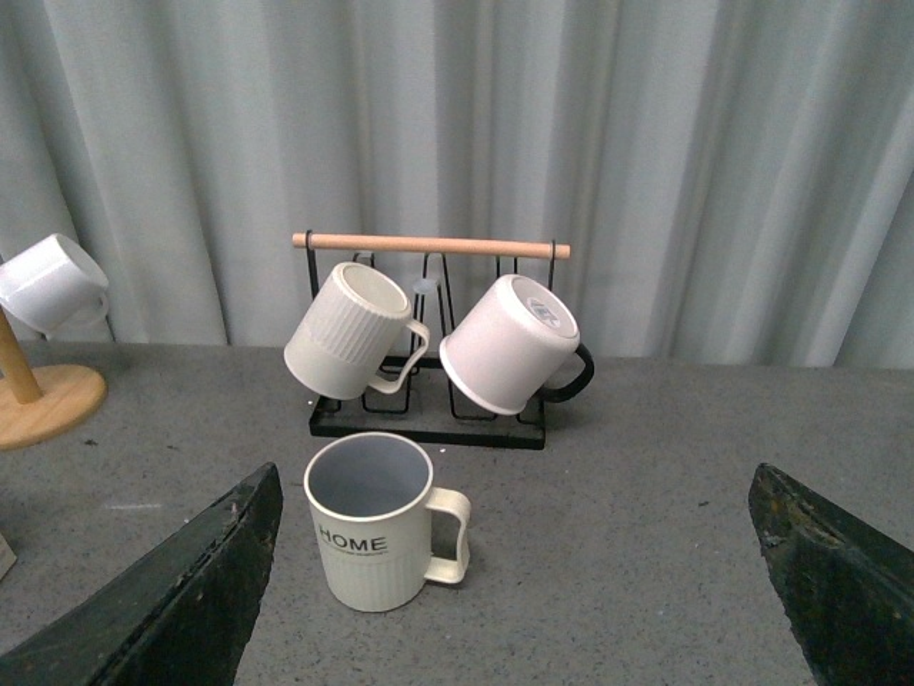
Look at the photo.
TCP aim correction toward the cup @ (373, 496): left 7.4 cm, down 24.6 cm
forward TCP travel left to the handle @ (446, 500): 19.2 cm
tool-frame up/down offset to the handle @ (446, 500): down 19.7 cm
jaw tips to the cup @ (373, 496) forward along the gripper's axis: 24.5 cm
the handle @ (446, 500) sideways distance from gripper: left 1.6 cm
